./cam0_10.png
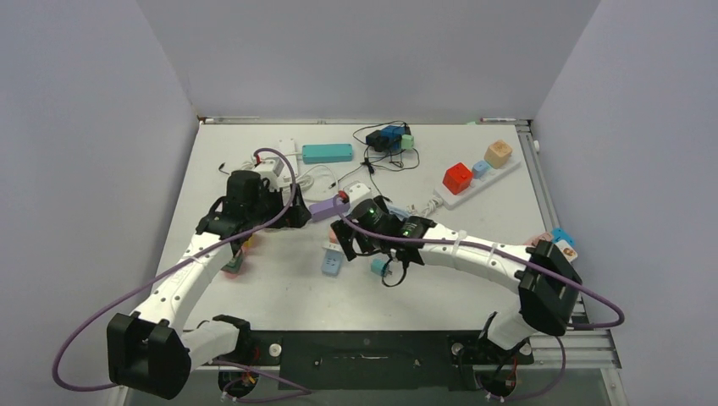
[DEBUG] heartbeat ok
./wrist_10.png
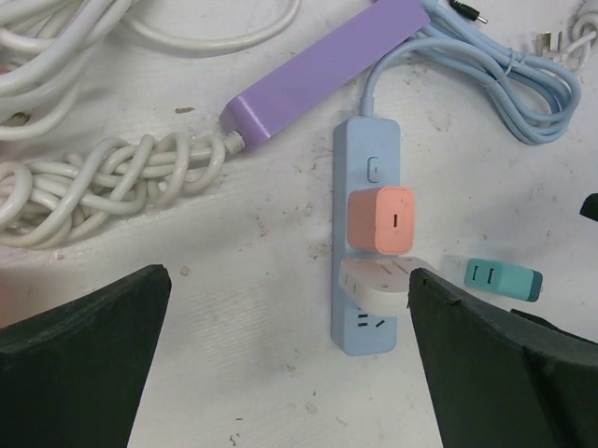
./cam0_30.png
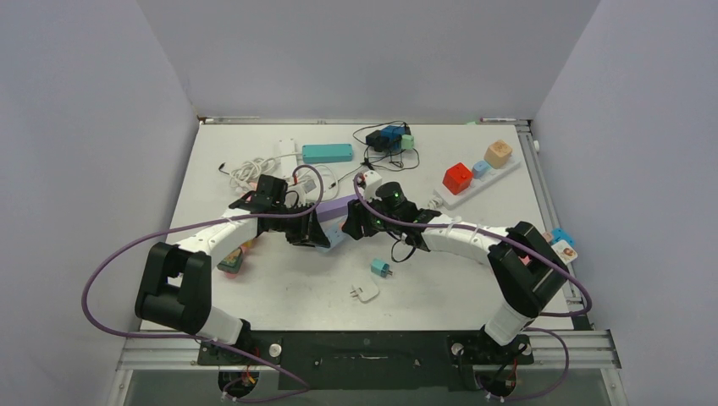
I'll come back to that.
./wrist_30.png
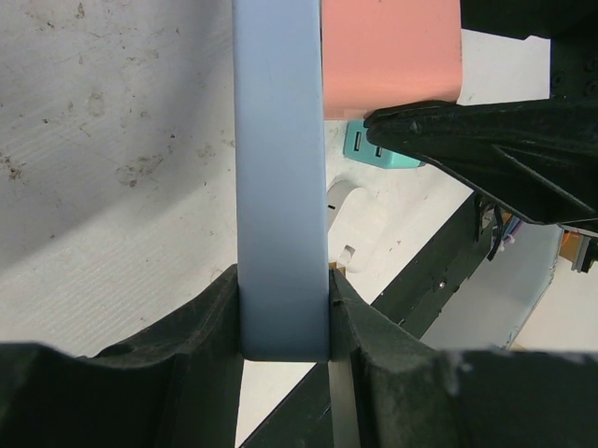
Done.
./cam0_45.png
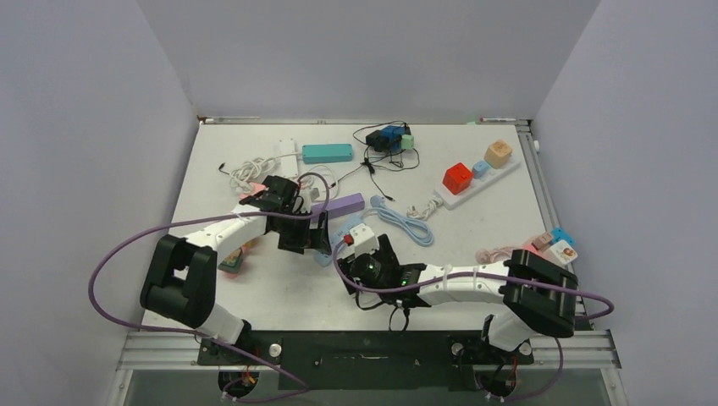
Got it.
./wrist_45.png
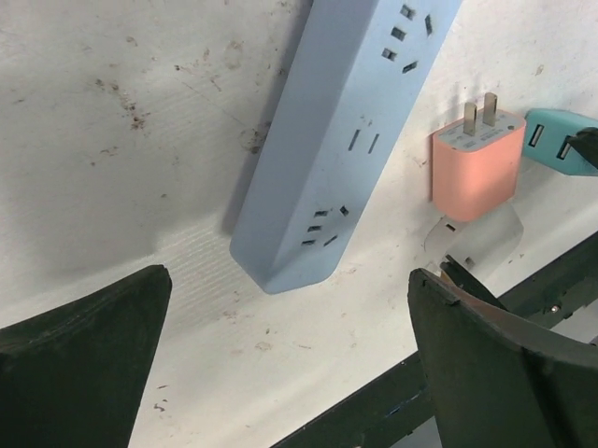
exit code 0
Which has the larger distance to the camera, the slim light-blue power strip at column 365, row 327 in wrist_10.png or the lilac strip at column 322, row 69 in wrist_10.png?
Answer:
the slim light-blue power strip
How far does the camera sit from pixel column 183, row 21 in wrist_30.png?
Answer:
6.9 in
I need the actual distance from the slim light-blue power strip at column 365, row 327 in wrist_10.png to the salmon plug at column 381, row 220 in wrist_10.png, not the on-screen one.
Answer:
3.6 in
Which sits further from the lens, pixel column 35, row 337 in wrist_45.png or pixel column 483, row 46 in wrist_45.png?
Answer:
pixel column 483, row 46 in wrist_45.png
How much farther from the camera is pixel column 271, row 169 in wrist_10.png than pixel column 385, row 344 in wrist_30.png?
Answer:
8.7 in
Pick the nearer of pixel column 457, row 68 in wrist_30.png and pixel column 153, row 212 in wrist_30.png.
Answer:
pixel column 457, row 68 in wrist_30.png
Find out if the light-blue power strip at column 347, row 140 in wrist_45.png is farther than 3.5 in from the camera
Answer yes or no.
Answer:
yes
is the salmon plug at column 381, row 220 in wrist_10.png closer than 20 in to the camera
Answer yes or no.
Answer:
yes
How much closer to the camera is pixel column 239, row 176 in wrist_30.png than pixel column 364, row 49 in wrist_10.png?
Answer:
5.6 in
